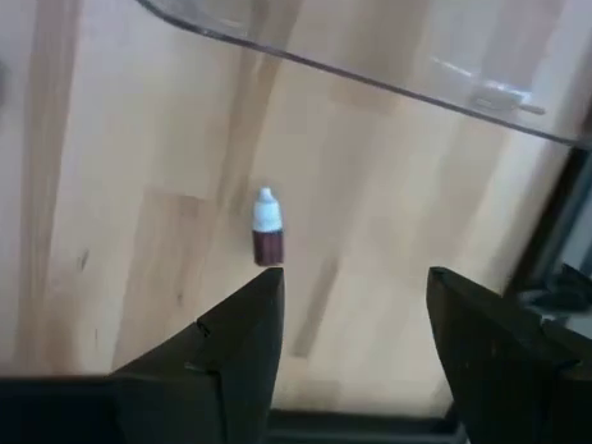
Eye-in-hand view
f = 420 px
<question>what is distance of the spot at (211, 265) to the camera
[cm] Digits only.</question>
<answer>27.1</answer>
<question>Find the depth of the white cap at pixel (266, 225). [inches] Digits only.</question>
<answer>9.9</answer>
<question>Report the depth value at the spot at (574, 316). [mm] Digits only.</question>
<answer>317</answer>
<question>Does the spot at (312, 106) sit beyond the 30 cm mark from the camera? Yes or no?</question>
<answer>no</answer>
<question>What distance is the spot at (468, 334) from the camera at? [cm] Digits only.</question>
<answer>8.0</answer>
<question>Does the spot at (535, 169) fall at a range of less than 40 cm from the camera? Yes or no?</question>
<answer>yes</answer>
